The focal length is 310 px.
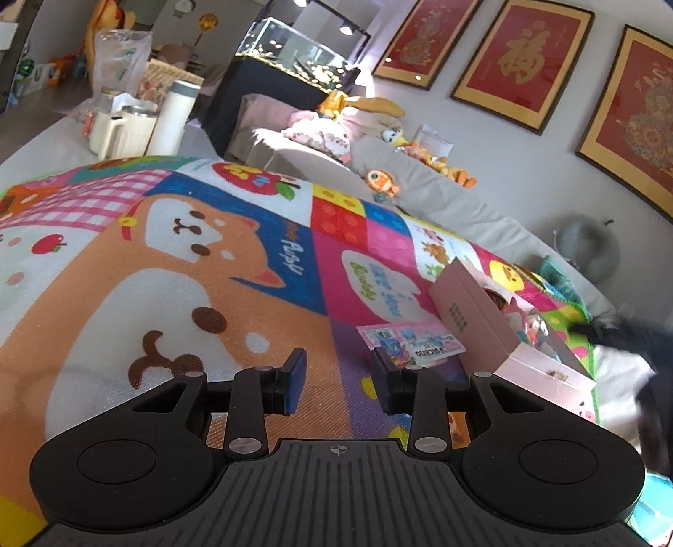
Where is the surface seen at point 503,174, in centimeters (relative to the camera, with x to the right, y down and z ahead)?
(88.6, -55.0, 145.8)

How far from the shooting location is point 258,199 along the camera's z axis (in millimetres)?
403

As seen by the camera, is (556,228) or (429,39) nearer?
(556,228)

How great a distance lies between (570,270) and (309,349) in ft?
4.018

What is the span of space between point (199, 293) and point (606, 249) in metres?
1.464

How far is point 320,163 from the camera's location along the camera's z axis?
1510mm

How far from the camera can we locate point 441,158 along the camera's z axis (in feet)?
5.513

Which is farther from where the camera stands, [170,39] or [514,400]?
[170,39]

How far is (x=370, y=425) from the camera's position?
6.99 inches

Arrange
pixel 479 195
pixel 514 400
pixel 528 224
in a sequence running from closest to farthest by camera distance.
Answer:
1. pixel 514 400
2. pixel 528 224
3. pixel 479 195

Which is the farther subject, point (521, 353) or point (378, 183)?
point (378, 183)

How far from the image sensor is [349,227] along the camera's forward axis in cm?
48.0

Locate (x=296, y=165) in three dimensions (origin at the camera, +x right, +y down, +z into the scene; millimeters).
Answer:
(-187, -506, 1356)

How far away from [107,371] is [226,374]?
0.209 feet

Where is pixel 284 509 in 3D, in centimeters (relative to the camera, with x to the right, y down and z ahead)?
(-0.9, 4.1, 4.4)

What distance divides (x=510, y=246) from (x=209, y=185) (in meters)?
1.219

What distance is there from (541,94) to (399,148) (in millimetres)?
943

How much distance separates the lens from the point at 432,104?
1.831 meters

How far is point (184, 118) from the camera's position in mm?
551

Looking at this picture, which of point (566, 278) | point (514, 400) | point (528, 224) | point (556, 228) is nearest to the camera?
point (514, 400)

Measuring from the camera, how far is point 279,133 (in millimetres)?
1809

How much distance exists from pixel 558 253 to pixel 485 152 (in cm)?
75.8

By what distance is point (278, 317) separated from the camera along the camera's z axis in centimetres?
22.4
